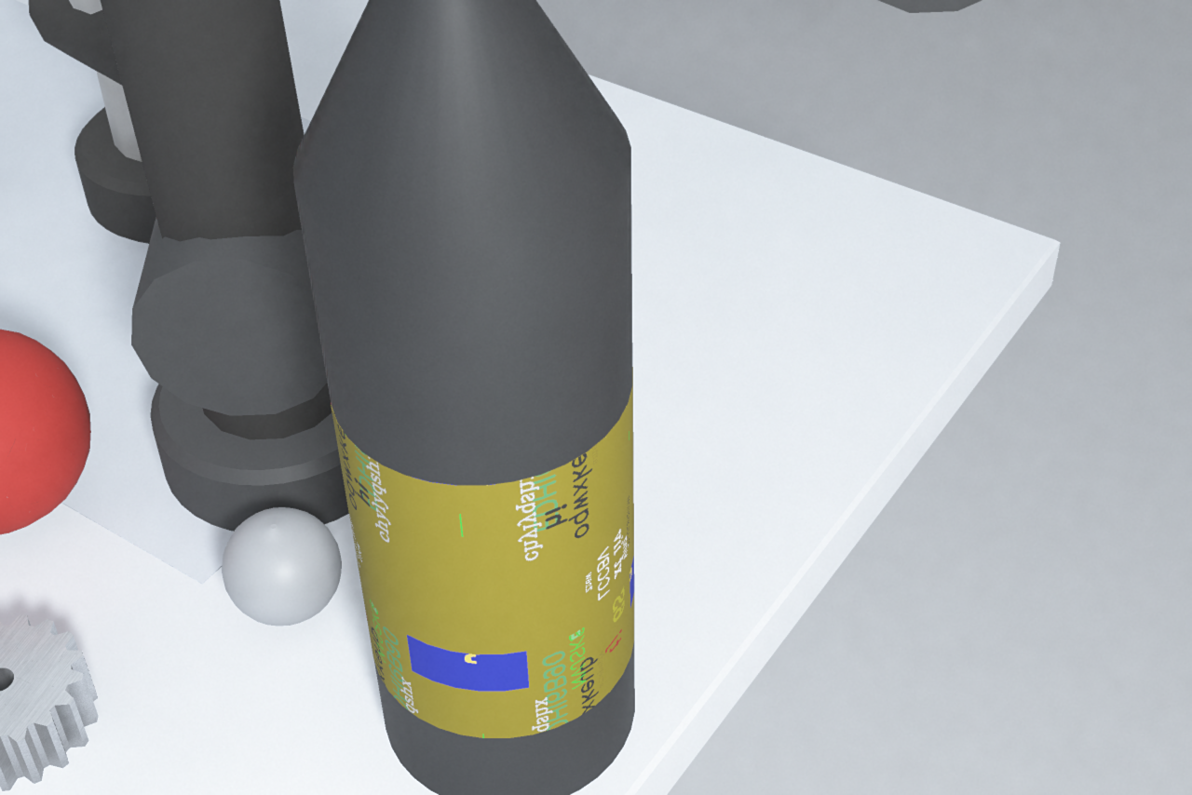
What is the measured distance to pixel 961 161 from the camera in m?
2.06

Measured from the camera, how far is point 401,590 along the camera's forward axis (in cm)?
51.9

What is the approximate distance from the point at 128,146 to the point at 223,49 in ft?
0.86

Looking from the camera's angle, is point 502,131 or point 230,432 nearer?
point 502,131

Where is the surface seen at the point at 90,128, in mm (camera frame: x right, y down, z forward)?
(-236, -125, 818)

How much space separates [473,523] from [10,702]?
20.4cm

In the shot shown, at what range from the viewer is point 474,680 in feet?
1.76

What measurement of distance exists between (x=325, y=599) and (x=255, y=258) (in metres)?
0.13

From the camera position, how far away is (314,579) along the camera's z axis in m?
0.62

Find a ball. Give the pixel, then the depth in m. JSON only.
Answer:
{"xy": [281, 566], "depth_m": 0.614}

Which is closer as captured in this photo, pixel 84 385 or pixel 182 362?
pixel 182 362

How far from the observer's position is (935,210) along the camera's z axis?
2.684 feet

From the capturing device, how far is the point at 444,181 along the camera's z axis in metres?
0.42

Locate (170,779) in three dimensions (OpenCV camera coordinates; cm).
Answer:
(-14.4, 13.0, 59.5)

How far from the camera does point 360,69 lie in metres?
0.42

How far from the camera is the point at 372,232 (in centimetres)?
42.7

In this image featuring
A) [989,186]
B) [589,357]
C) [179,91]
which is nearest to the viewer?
[589,357]

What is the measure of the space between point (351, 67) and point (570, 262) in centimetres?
7.1
